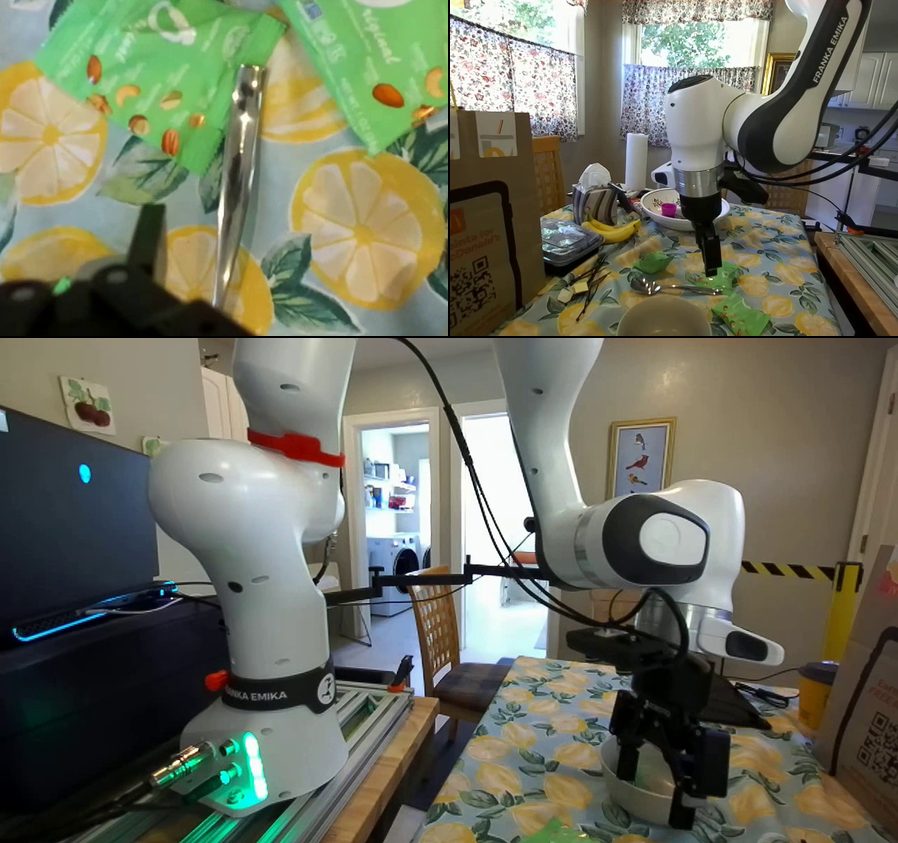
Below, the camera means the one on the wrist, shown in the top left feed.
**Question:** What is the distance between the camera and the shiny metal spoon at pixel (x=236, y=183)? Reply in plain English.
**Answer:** Measured from the camera, the shiny metal spoon at pixel (x=236, y=183) is 0.273 m away.

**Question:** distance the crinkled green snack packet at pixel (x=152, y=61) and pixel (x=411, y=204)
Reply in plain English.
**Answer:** A straight line from the crinkled green snack packet at pixel (x=152, y=61) to pixel (x=411, y=204) would be 0.144 m long.

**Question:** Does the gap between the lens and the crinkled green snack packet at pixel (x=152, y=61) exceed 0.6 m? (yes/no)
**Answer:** no

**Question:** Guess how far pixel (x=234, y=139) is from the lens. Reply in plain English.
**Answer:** In camera coordinates, pixel (x=234, y=139) has a depth of 0.270 m.

